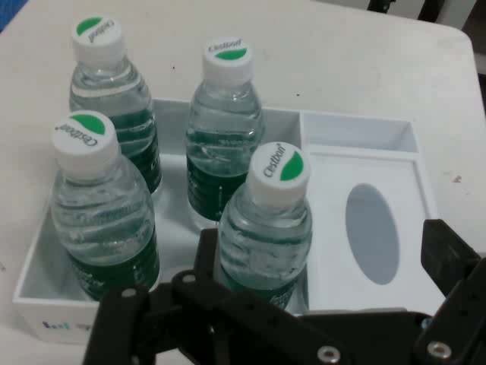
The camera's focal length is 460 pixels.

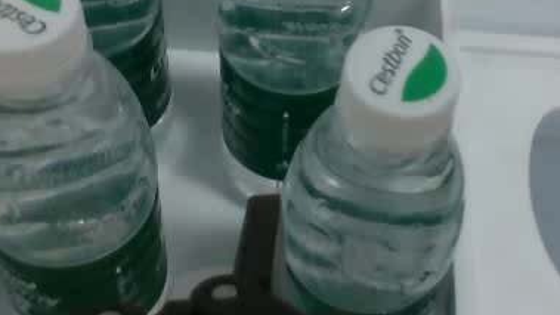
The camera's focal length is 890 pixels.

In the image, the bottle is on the left.
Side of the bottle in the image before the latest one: left.
